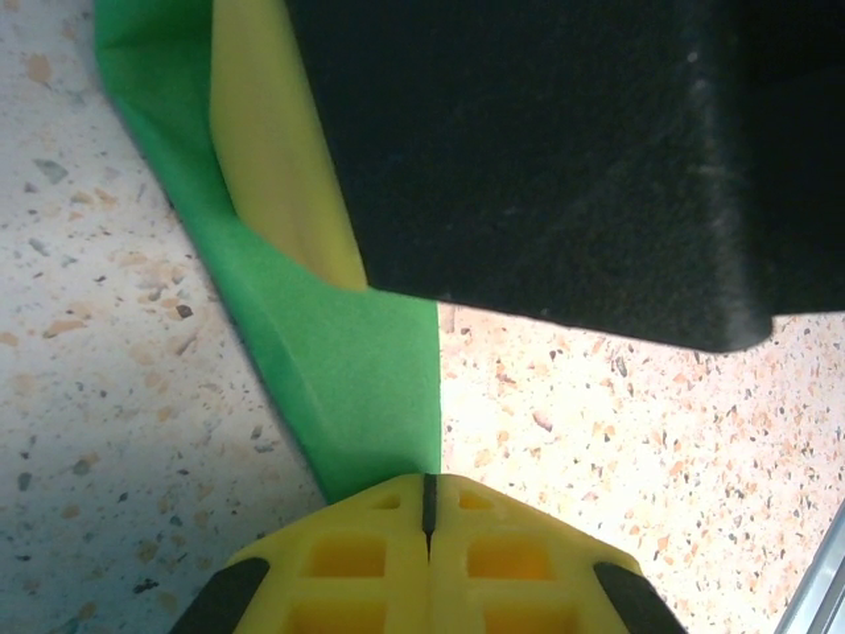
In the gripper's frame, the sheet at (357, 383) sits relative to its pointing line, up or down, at 0.9 inches up.
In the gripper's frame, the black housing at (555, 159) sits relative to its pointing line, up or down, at 2.6 inches up.
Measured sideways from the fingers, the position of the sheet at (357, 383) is 0.5 inches left.
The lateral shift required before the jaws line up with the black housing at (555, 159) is 0.4 inches right.
